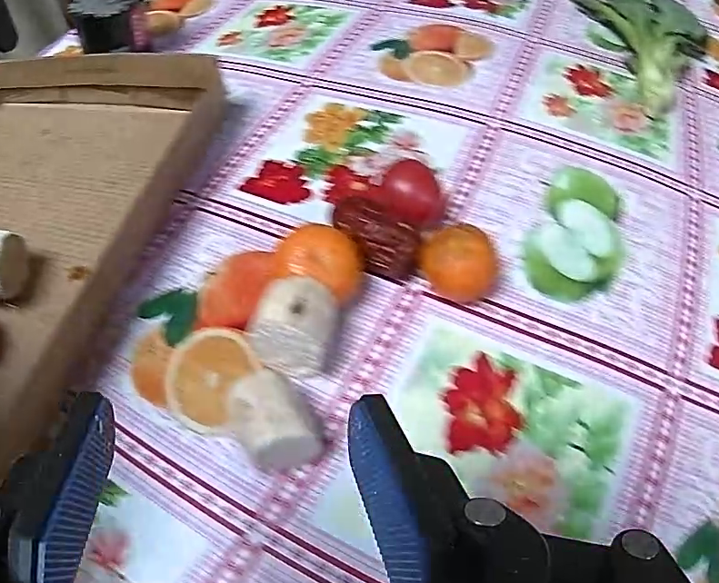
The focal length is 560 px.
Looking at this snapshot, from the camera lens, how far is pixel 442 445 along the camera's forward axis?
7.86 inches

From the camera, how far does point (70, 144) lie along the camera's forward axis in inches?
12.19

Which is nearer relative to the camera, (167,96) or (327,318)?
(327,318)

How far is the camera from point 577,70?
345mm

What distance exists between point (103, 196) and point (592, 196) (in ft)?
0.86

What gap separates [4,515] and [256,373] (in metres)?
0.12

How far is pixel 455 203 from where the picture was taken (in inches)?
10.73

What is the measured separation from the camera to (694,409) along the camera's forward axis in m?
0.20

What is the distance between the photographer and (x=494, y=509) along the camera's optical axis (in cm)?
8.5

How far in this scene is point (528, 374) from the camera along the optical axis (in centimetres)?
21.5

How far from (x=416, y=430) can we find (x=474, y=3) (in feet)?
1.17

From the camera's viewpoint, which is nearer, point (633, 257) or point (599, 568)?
point (599, 568)

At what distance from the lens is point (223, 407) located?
21.0 centimetres

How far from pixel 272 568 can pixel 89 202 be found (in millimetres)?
214

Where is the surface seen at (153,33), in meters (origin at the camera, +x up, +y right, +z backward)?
(0.216, -0.163, -0.406)

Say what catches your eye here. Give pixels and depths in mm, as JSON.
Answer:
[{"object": "flowered tablecloth", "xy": [622, 364], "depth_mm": 215}]

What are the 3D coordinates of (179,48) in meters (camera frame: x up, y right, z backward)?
(0.191, -0.134, -0.393)

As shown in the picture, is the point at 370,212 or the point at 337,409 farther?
the point at 370,212
